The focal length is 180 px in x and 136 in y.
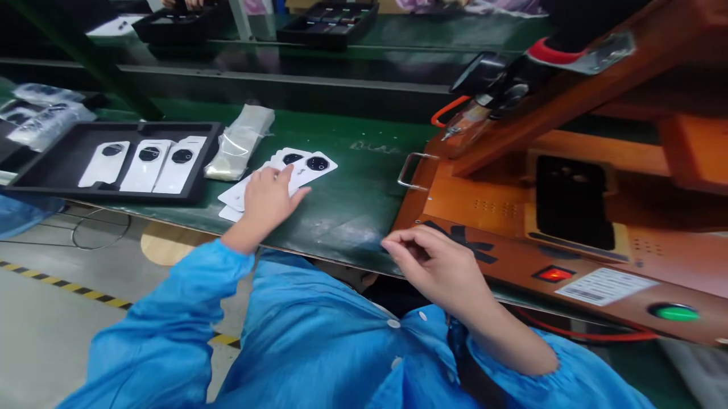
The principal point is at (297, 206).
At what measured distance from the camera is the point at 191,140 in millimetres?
455

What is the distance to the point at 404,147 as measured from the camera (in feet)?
1.467

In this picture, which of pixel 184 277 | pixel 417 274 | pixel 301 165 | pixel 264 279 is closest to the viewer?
pixel 417 274

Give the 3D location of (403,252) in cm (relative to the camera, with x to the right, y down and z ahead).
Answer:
(12.4, 7.1, 21.4)

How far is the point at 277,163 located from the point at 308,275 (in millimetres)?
372

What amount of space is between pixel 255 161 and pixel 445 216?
388mm

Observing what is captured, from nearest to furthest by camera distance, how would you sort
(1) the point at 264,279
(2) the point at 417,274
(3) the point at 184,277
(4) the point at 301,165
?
(2) the point at 417,274 < (3) the point at 184,277 < (4) the point at 301,165 < (1) the point at 264,279

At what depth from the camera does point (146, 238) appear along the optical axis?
0.682 m

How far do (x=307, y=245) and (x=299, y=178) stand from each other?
7.69 inches

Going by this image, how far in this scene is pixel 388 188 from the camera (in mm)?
399

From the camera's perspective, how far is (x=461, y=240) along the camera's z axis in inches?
10.10

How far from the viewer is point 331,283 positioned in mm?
424

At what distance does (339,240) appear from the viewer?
1.149ft

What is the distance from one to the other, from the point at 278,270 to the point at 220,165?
38.6 cm

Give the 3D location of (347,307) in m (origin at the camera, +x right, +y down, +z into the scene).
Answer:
(0.098, 0.261, 0.355)

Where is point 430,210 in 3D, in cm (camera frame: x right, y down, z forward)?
(18.9, 0.6, 26.0)

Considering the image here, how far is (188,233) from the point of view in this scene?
0.686m

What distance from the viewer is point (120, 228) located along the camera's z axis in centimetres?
124.2

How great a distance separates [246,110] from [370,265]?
22.30 inches

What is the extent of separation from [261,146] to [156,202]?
299 millimetres

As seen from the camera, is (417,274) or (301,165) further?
(301,165)

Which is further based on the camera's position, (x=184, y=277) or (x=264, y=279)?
(x=264, y=279)
